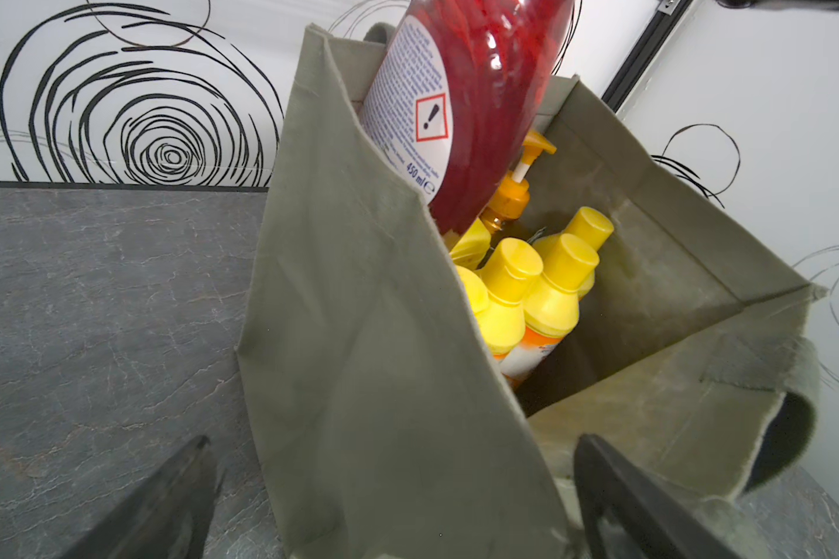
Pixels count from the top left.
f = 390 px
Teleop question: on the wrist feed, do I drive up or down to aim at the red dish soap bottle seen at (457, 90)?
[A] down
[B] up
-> [B] up
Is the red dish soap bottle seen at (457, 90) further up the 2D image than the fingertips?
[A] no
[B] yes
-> [B] yes
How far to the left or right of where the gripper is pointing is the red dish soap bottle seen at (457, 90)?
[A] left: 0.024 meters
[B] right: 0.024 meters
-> [B] right: 0.024 meters
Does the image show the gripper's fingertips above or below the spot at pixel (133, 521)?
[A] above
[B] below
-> [A] above
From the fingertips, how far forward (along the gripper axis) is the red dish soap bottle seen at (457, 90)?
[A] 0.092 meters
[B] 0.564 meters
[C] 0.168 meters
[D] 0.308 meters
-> [A] 0.092 meters
